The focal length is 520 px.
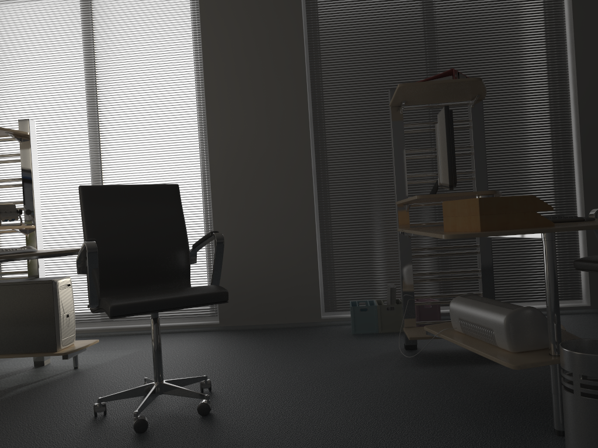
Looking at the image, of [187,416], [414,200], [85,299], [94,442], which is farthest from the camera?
[85,299]

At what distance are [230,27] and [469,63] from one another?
1864mm

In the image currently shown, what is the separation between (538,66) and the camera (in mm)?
3923

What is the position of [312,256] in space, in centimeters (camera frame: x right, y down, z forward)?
(11, 25, 399)

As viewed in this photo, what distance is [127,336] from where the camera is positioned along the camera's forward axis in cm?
405

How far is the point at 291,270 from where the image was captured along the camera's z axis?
4006mm

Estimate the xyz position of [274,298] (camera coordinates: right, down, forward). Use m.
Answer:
(-0.19, 0.58, 4.02)

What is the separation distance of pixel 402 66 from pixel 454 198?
1.83m

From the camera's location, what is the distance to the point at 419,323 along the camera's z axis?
3.12 metres

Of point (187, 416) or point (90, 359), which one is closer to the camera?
point (187, 416)

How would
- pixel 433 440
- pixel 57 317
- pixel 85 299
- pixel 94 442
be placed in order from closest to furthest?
pixel 433 440
pixel 94 442
pixel 57 317
pixel 85 299

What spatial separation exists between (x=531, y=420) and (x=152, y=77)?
358cm

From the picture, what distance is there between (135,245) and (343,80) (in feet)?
7.48

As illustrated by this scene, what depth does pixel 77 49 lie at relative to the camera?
13.8 feet

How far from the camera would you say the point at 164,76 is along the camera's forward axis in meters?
4.13

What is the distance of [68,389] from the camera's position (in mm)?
2720

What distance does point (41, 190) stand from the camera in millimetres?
4346

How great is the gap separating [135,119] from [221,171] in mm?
902

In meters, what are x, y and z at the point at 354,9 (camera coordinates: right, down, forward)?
(0.43, -1.67, 4.03)

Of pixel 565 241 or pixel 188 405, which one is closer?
pixel 188 405

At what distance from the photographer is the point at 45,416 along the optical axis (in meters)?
2.33

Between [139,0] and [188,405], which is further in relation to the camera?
[139,0]

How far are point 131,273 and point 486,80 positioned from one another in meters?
3.00
